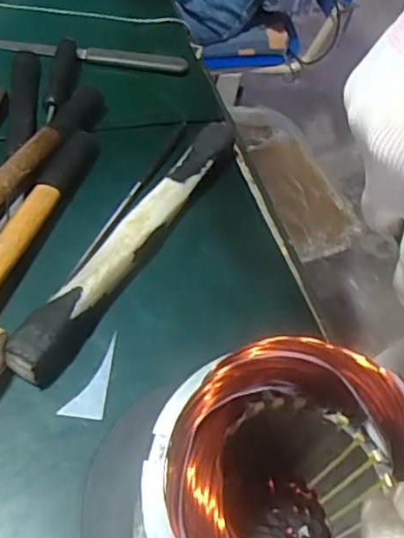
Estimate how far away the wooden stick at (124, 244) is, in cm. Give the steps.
Edge pixels: (234, 134), (13, 373)
Real size ≈ 29.5 cm
Apparent size = √((234 - 13)² + (373 - 134)²) = 326 px
Focal length ≈ 600 px
Distance from the camera = focal length · real size / apparent size = 600 · 29.5 / 326 = 54.3 cm
